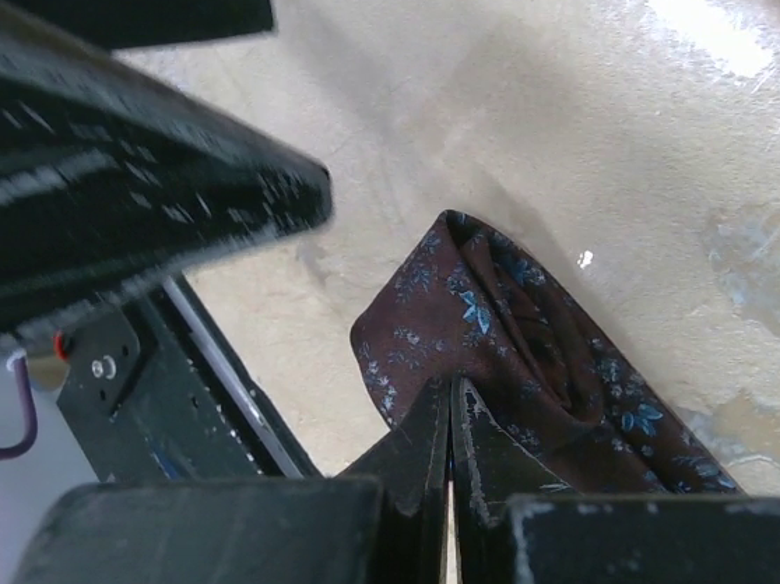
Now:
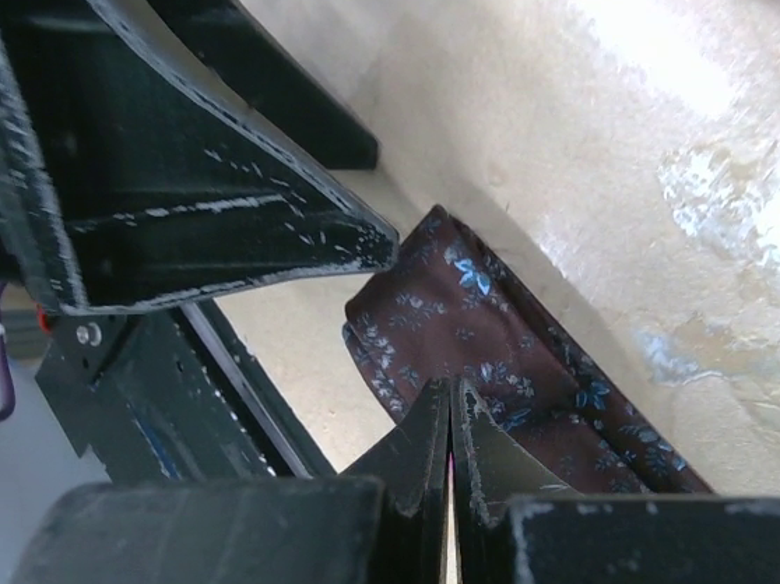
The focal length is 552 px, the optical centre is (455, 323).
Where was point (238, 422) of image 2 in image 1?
[254, 464]
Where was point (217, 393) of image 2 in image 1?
[232, 433]
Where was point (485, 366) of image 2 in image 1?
hidden
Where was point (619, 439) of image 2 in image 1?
hidden
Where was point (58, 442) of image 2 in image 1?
[81, 466]
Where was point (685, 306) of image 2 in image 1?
[731, 383]
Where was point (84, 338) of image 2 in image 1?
[99, 372]
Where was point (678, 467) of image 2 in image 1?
hidden
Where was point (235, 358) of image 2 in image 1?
[250, 392]
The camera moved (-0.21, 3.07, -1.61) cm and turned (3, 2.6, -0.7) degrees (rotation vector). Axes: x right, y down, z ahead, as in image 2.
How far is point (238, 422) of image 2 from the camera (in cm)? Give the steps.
In image 1: (254, 464)
Lens distortion: small
Without the rotation = (254, 464) rotated by (-3, -2.6, 0.7) degrees = (220, 495)
Shift in y = 495 − 422 = 73 px
Pixels from centre = 495 − 323 = 172 px
Depth = (focal length × move down − pixels from centre × move ahead) ÷ shift = (552 × 3.07 − 172 × (-1.61)) ÷ 73 = (1694.64 − (-276.92)) ÷ 73 = 1971.56 ÷ 73 = 27.0 cm
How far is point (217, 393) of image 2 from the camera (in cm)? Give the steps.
In image 1: (232, 433)
Lens distortion: small
Without the rotation = (232, 433) rotated by (-3, -2.6, 0.7) degrees = (198, 463)
Shift in y = 463 − 393 = 70 px
Pixels from centre = 463 − 323 = 140 px
Depth = (focal length × move down − pixels from centre × move ahead) ÷ shift = (552 × 3.07 − 140 × (-1.61)) ÷ 70 = (1694.64 − (-225.4)) ÷ 70 = 1920.04 ÷ 70 = 27.4 cm
